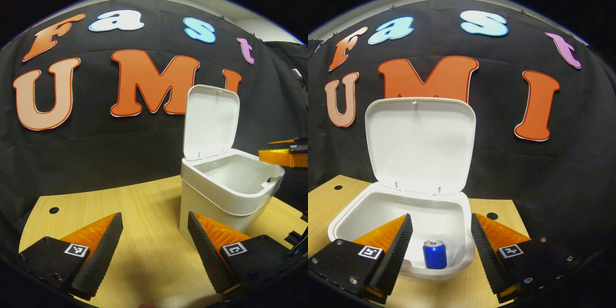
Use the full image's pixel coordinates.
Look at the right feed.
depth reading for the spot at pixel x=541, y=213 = 0.552m
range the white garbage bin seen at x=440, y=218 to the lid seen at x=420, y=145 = 0.181m
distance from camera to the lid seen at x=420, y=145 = 0.214m
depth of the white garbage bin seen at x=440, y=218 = 0.261m
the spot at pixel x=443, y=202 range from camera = 0.236m
